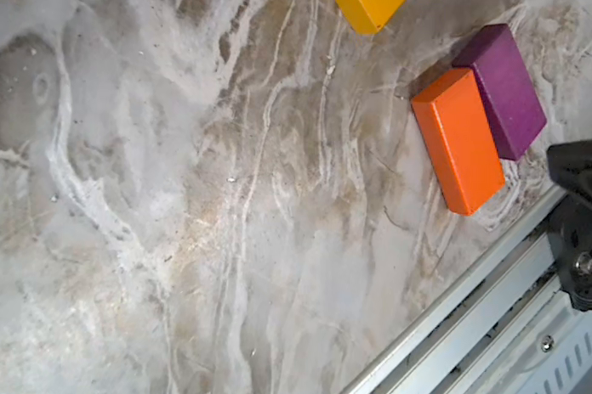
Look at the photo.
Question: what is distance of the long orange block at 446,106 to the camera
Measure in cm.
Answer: 26.0 centimeters from the camera.

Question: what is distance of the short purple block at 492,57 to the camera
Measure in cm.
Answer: 27.0 centimeters from the camera.

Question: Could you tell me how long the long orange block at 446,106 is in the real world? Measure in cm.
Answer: Around 6.3 centimeters long.

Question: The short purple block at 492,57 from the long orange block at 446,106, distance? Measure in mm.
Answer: 35 millimeters or so.

